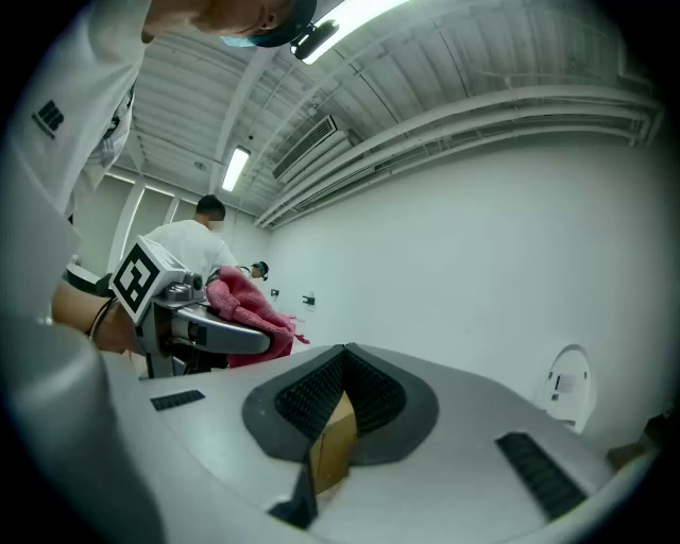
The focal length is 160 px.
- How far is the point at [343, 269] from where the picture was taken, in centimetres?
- Roughly 191.1 centimetres.
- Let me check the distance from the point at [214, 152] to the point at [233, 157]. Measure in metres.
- Roughly 0.715 metres.
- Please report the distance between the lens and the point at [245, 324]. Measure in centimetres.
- Roughly 14.3 centimetres.
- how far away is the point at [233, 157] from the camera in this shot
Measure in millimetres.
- Roughly 1567 millimetres.
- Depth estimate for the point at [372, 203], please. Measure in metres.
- Roughly 1.787 metres.
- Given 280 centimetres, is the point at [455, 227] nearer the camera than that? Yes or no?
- Yes.
